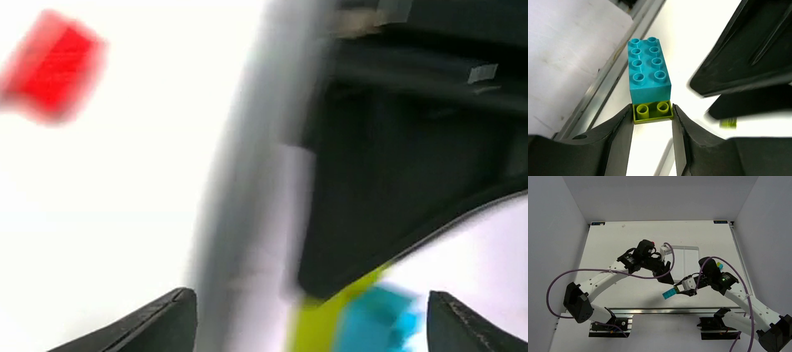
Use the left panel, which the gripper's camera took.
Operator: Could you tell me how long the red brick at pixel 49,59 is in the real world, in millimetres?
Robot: Approximately 62 mm.
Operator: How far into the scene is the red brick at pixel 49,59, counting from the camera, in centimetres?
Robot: The red brick at pixel 49,59 sits about 28.1 cm away.
